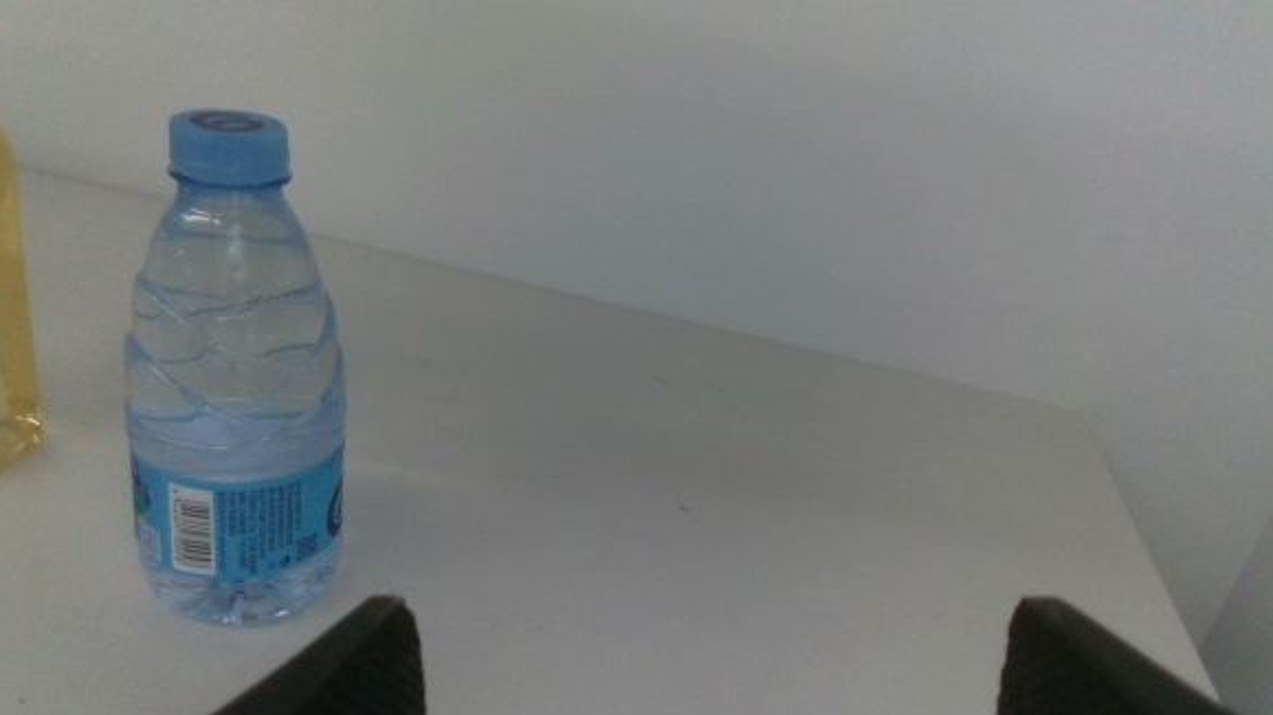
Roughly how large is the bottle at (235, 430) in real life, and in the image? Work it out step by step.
Actual span: about 16.7 cm
Edges: (235, 113), (235, 623)
Span in pixels = 623 - 113 = 510 px
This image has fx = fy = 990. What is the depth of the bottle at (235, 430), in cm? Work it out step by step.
Depth = focal length * actual span / span in pixels = 990 * 16.7 / 510 = 32.4 cm
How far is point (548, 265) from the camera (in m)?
0.655
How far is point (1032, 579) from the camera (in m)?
0.465
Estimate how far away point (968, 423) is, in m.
0.605
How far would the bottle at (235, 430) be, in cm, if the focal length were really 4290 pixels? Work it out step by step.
Depth = focal length * actual span / span in pixels = 4290 * 16.7 / 510 = 140.5 cm
